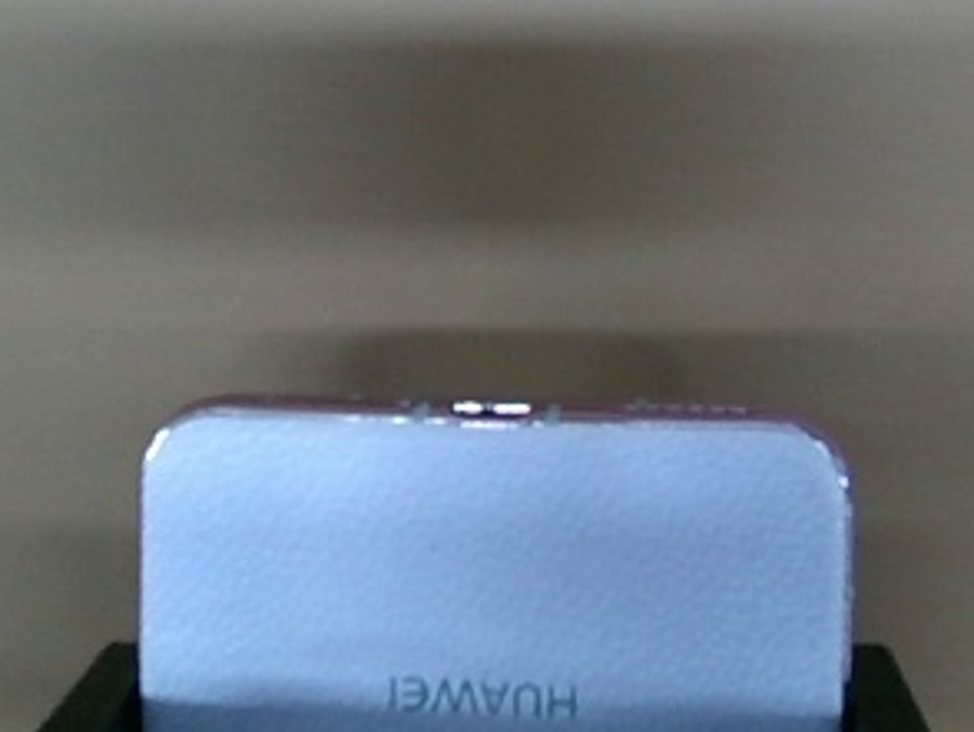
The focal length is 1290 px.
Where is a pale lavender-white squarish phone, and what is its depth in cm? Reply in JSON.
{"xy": [495, 667], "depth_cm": 12.8}
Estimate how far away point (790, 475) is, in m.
0.127
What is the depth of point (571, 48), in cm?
18.0
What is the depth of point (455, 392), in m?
0.191
